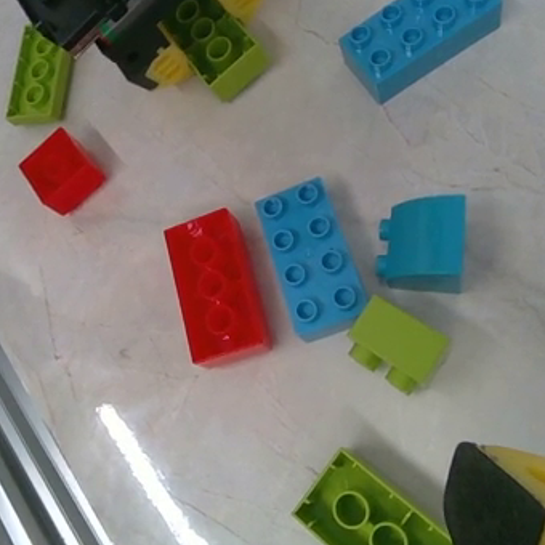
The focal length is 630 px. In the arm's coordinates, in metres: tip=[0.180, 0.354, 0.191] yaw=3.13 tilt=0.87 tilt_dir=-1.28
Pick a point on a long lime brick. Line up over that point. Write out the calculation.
Long lime brick: pixel (387, 544)
Where the gripper would land: (347, 481)
Gap right in the image ~ 0.012 m
Gap up in the image ~ -0.022 m
Image right, in the arm's axes = (cos(yaw), sin(yaw)) = (cos(3.13), sin(3.13)) = (-1.000, 0.012)
Image up, in the arm's axes = (-sin(yaw), cos(yaw)) = (-0.012, -1.000)
Move = gap right * image right + gap up * image up = 0.012 * (-1.000, 0.012) + (-0.022) * (-0.012, -1.000) = (-0.012, 0.022) m
Goal = tip + move = (0.180, 0.354) + (-0.012, 0.022) = (0.168, 0.376) m
Length of the move = sqrt((-0.012)**2 + 0.022**2) = 0.025 m
Lined up to begin with (within 0.02 m)? 0.025 >= 0.02, so no
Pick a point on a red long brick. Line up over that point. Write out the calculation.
Red long brick: pixel (218, 287)
Where the gripper would land: (347, 481)
Gap right in the image ~ -0.047 m
Gap up in the image ~ 0.079 m
Image right, in the arm's axes = (cos(yaw), sin(yaw)) = (cos(3.13), sin(3.13)) = (-1.000, 0.012)
Image up, in the arm's axes = (-sin(yaw), cos(yaw)) = (-0.012, -1.000)
Move = gap right * image right + gap up * image up = -0.047 * (-1.000, 0.012) + 0.079 * (-0.012, -1.000) = (0.046, -0.080) m
Goal = tip + move = (0.180, 0.354) + (0.046, -0.080) = (0.226, 0.274) m
Length of the move = sqrt(0.046**2 + (-0.080)**2) = 0.092 m
Lined up to begin with (within 0.02 m)? 0.092 >= 0.02, so no
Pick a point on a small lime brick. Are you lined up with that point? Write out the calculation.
Small lime brick: pixel (399, 343)
Where the gripper would land: (347, 481)
Gap right in the image ~ 0.025 m
Gap up in the image ~ 0.046 m
Image right, in the arm's axes = (cos(yaw), sin(yaw)) = (cos(3.13), sin(3.13)) = (-1.000, 0.012)
Image up, in the arm's axes = (-sin(yaw), cos(yaw)) = (-0.012, -1.000)
Move = gap right * image right + gap up * image up = 0.025 * (-1.000, 0.012) + 0.046 * (-0.012, -1.000) = (-0.026, -0.046) m
Goal = tip + move = (0.180, 0.354) + (-0.026, -0.046) = (0.154, 0.308) m
Length of the move = sqrt((-0.026)**2 + (-0.046)**2) = 0.053 m
Lined up (within 0.02 m)? 0.053 >= 0.02, so no
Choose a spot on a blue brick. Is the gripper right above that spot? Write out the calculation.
Blue brick: pixel (311, 258)
Where the gripper would land: (347, 481)
Gap right in the image ~ -0.006 m
Gap up in the image ~ 0.087 m
Image right, in the arm's axes = (cos(yaw), sin(yaw)) = (cos(3.13), sin(3.13)) = (-1.000, 0.012)
Image up, in the arm's axes = (-sin(yaw), cos(yaw)) = (-0.012, -1.000)
Move = gap right * image right + gap up * image up = -0.006 * (-1.000, 0.012) + 0.087 * (-0.012, -1.000) = (0.005, -0.087) m
Goal = tip + move = (0.180, 0.354) + (0.005, -0.087) = (0.185, 0.267) m
Length of the move = sqrt(0.005**2 + (-0.087)**2) = 0.087 m
Lined up (within 0.02 m)? 0.087 >= 0.02, so no
